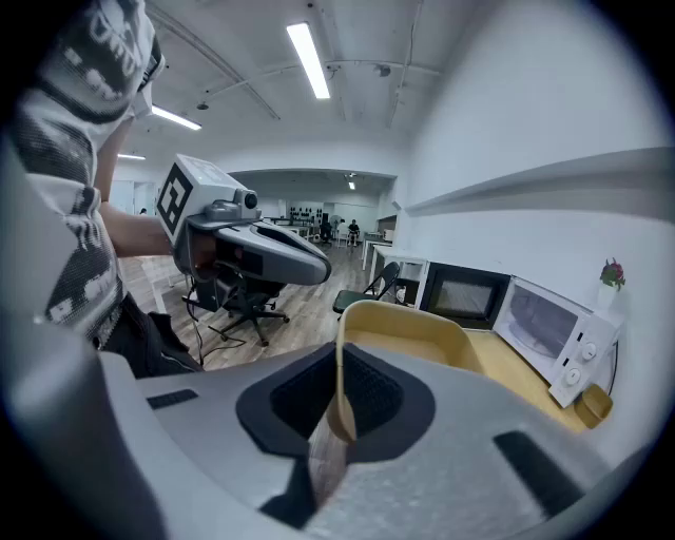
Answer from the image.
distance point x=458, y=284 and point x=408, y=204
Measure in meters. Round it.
about 2.7 m
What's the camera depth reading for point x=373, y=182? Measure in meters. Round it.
about 4.7 m
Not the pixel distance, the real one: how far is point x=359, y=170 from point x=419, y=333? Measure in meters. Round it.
about 3.5 m
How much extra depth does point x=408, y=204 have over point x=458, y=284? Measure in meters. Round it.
about 2.2 m
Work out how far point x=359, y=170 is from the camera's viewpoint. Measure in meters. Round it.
about 3.0 m
